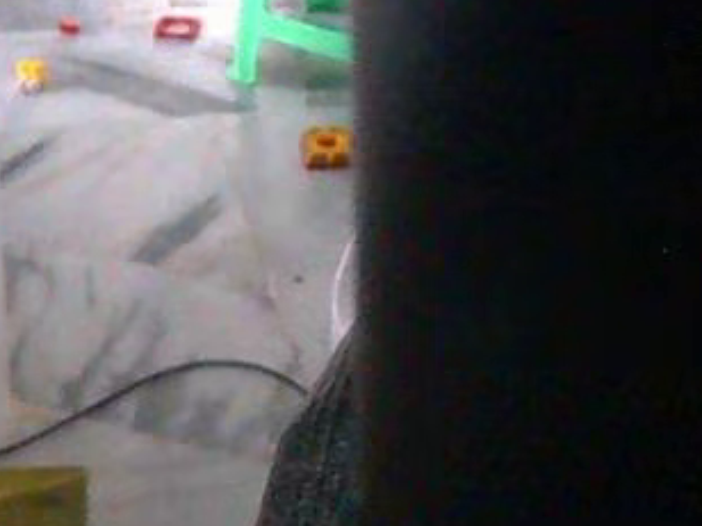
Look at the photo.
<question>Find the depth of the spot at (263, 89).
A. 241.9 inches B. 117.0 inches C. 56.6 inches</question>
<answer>C.</answer>
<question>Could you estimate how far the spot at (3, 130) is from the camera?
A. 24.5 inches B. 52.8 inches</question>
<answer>B.</answer>
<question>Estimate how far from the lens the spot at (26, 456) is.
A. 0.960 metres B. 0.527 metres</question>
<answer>A.</answer>
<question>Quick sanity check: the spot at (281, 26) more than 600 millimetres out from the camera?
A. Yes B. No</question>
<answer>A.</answer>
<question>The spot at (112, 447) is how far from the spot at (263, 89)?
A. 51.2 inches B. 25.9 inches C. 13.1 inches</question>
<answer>B.</answer>
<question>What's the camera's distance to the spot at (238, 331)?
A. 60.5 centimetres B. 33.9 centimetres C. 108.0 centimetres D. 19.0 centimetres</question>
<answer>C.</answer>
